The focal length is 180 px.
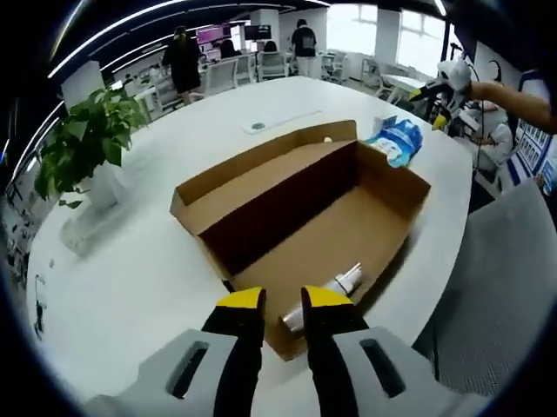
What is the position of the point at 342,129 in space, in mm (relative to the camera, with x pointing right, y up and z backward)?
(106, 143, -307)

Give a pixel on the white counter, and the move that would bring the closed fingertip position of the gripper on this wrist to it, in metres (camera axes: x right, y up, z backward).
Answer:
(148,278), offset (-0.225, -0.069, -0.102)

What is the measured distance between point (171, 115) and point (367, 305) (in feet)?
3.300

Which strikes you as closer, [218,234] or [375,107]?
[218,234]

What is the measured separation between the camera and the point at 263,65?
2.457m

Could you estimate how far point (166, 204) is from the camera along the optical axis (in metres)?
0.327

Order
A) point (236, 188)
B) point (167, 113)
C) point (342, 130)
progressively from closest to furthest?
point (236, 188), point (342, 130), point (167, 113)

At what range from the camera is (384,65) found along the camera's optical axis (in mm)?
1724

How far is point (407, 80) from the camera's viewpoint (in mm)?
1649

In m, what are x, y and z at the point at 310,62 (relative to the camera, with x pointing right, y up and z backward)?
(0.522, 2.980, -2.907)

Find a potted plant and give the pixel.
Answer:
(87, 152)

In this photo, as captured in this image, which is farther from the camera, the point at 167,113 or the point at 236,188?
the point at 167,113

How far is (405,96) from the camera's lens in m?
1.711

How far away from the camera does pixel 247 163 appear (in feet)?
1.145

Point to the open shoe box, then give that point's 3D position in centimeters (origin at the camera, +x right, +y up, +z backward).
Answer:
(305, 226), at (3.1, -3.1, -28.3)

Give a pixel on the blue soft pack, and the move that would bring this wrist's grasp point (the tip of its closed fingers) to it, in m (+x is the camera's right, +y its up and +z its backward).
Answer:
(396, 141), offset (0.290, 0.219, -0.265)

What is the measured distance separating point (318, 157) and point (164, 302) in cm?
31.9

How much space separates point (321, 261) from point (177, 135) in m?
0.617

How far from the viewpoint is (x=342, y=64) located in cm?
354.1

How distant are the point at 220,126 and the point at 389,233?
21.86 inches

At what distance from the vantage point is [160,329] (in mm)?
176
